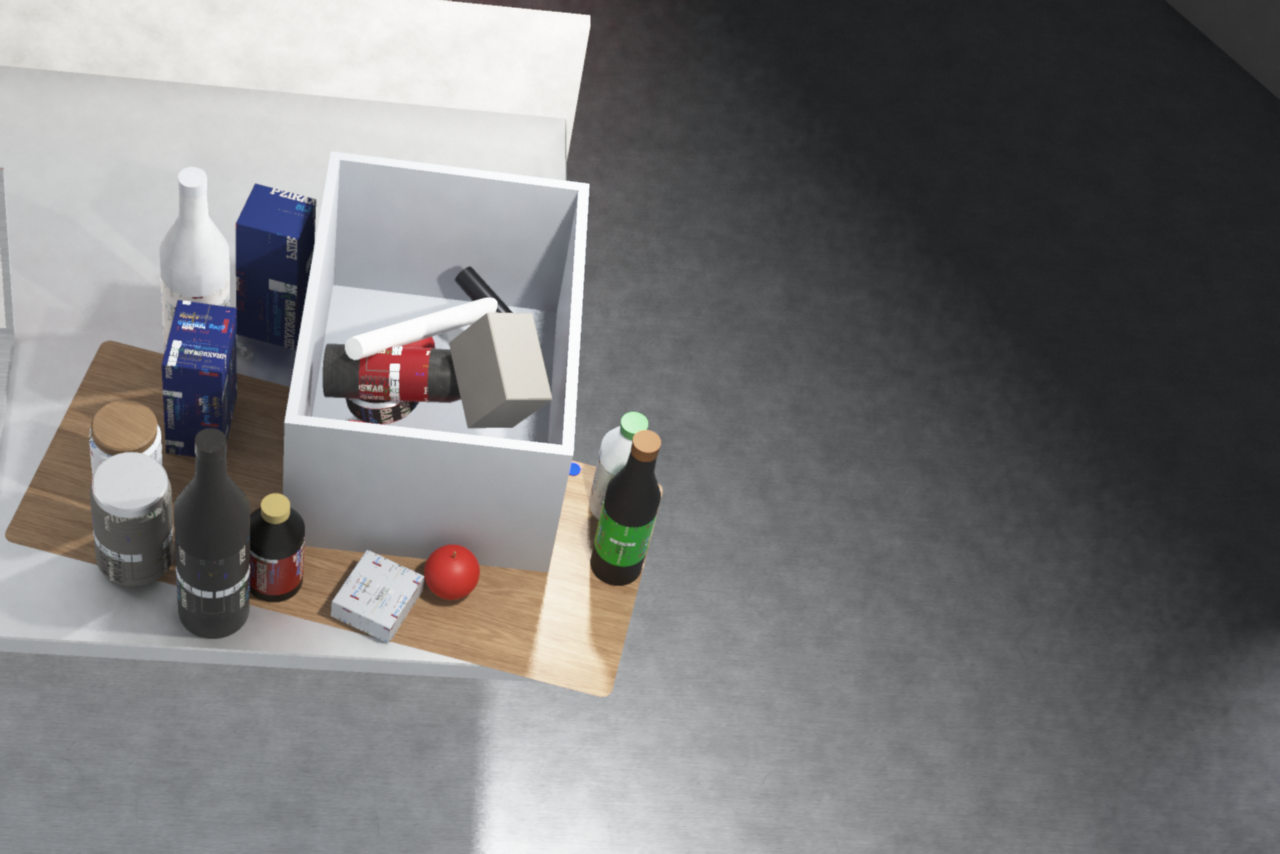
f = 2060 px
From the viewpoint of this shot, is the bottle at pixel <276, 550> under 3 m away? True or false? True
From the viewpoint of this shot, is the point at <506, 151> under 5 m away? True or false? True
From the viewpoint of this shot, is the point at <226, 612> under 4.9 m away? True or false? True
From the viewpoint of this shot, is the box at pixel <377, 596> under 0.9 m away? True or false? False
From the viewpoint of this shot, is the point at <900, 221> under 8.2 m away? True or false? True
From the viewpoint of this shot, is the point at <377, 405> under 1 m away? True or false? False
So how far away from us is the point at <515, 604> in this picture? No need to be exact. It's roughly 2.3 m from the lens.
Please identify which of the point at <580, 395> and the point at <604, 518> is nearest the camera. The point at <604, 518> is closer.
